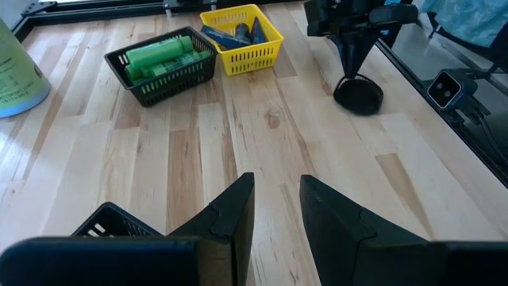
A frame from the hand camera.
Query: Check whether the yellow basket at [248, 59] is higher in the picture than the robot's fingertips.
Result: yes
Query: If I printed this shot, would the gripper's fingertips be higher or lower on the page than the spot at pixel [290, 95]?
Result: lower
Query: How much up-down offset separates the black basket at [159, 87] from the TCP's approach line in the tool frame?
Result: up by 0.4 cm
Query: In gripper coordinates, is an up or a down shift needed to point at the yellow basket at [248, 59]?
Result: up
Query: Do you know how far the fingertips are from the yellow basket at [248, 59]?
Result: approximately 36.2 cm
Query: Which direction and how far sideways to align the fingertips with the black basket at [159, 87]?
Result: left by 15.7 cm
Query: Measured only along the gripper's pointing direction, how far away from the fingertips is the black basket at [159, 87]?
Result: approximately 30.0 cm
